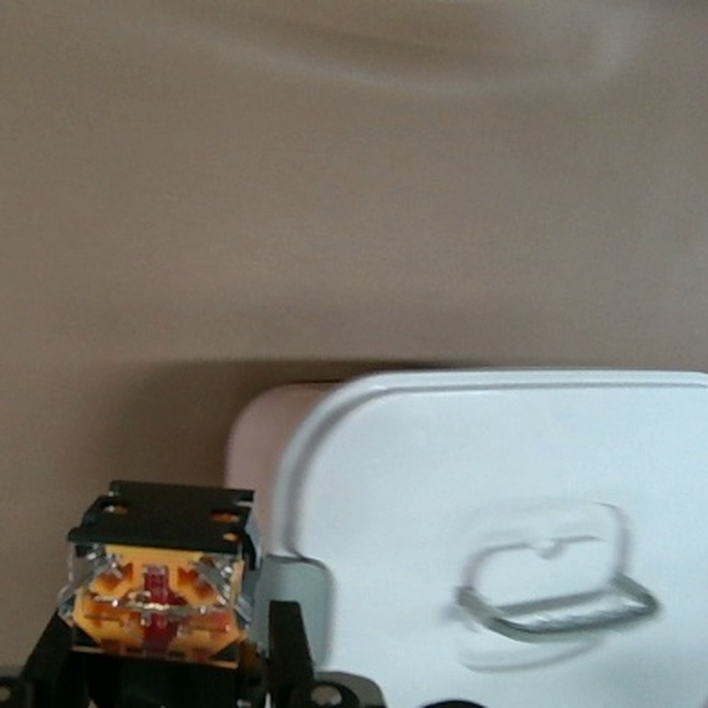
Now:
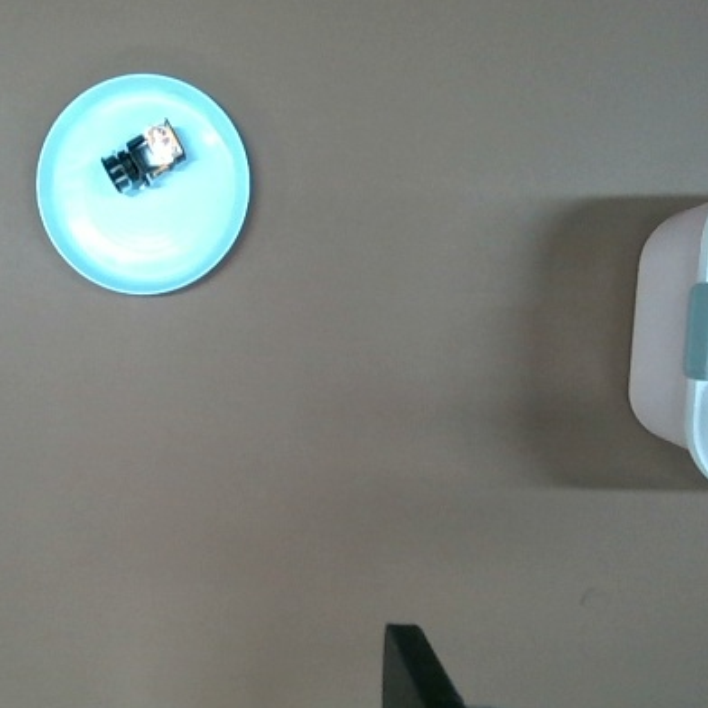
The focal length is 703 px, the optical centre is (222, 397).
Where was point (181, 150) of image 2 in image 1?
out of view
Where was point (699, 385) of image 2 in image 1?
hidden
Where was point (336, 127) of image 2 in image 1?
out of view
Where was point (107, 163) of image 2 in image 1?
out of view
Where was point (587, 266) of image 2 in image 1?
[171, 448]
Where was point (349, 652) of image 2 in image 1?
out of view
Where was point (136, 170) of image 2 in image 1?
out of view
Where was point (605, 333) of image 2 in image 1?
hidden
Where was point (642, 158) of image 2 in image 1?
[232, 311]
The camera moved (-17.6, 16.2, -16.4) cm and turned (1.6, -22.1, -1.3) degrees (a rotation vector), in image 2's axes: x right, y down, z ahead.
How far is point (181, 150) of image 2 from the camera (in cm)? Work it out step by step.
Match in image 1: out of view, so can't triangulate
Depth ~ 59.4 cm
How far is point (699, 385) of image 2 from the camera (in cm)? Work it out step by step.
Match in image 1: hidden, so can't triangulate
Depth ~ 47.2 cm
